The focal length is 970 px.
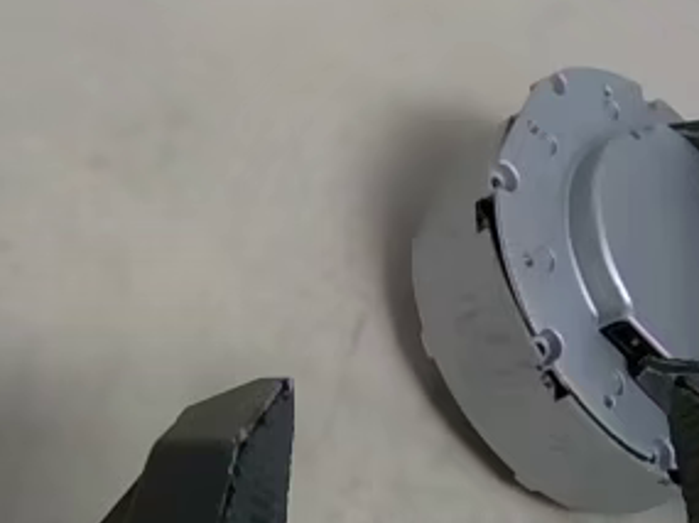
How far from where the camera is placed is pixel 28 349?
0.15 meters

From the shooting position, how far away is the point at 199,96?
0.627 ft

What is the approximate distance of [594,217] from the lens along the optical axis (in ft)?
0.57

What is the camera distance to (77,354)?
152 mm

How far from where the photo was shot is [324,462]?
168 millimetres

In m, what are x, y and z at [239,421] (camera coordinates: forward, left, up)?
(0.084, 0.009, -0.014)

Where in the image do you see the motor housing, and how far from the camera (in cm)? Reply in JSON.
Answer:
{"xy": [477, 305], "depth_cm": 17.0}

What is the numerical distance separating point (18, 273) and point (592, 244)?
97 mm

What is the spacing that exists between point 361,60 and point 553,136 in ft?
0.19

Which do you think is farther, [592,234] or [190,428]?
[592,234]

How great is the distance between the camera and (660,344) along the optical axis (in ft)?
0.55

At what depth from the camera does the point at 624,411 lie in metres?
0.16

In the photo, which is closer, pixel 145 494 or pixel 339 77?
pixel 145 494

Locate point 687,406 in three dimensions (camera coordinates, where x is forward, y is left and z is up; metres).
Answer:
(0.100, -0.036, -0.015)

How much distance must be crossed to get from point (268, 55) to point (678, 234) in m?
0.09

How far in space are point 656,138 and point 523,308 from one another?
0.189 feet

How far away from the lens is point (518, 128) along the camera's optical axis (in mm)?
179

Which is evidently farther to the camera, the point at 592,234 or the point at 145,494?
the point at 592,234
